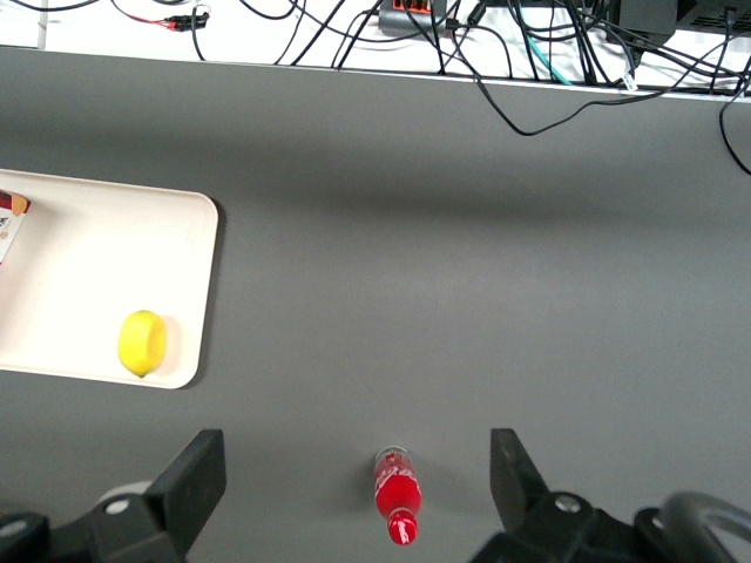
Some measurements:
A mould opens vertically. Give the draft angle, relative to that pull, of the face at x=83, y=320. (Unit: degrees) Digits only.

89

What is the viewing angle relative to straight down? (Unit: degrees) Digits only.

4

